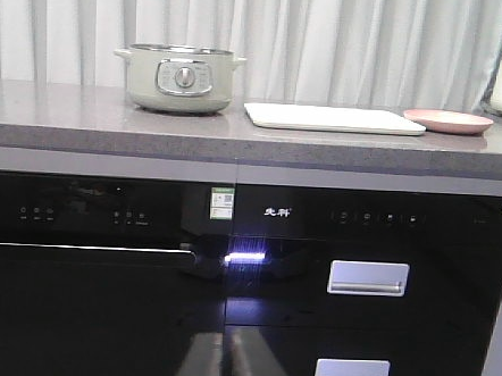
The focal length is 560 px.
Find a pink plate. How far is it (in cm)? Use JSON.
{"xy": [437, 120], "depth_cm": 129.2}
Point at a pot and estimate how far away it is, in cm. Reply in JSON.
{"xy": [170, 77], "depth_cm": 119.3}
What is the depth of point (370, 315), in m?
1.178
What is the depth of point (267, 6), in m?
1.598
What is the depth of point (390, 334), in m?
1.203
